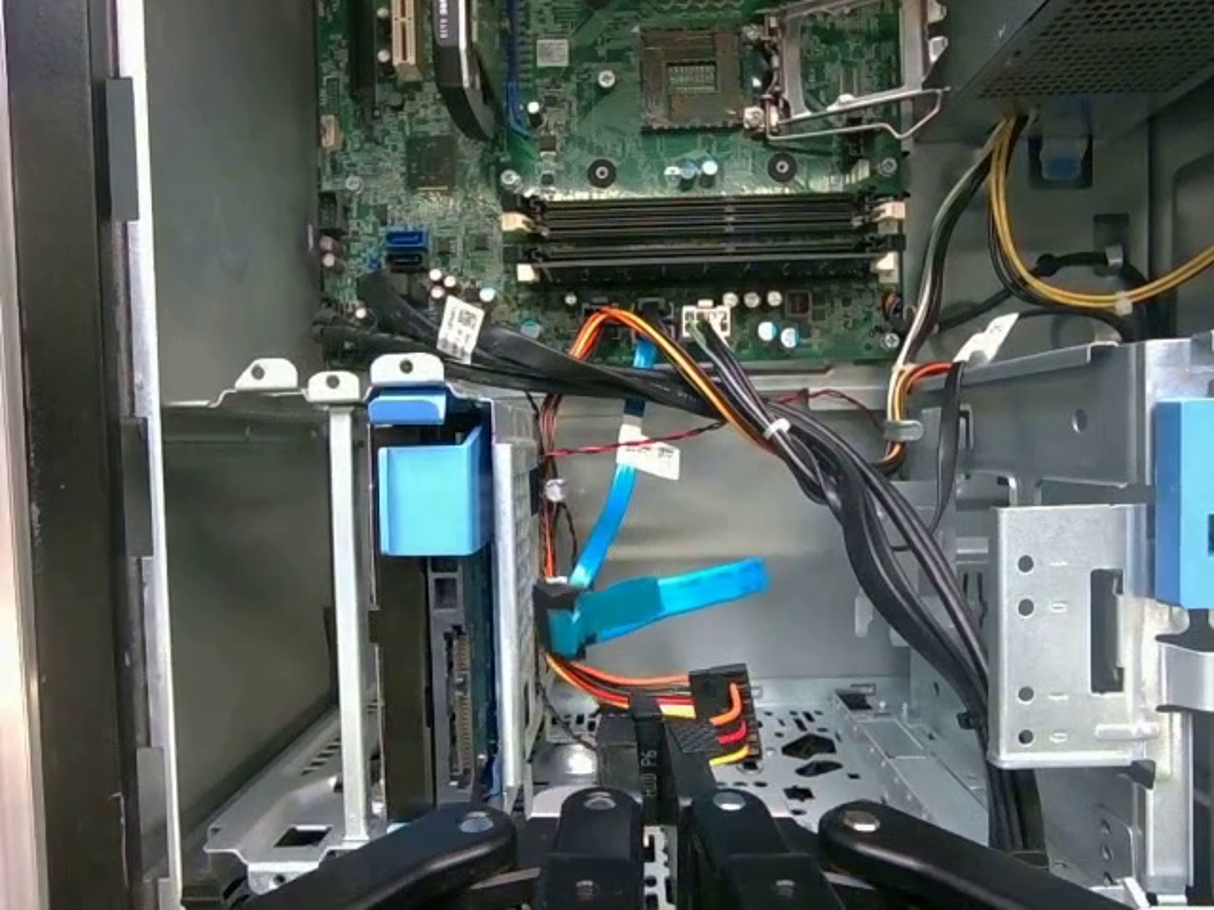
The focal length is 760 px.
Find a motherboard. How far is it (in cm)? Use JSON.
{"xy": [545, 162], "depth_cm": 31.4}
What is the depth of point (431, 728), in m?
0.19
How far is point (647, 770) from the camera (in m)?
0.15
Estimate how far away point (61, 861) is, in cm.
16.6
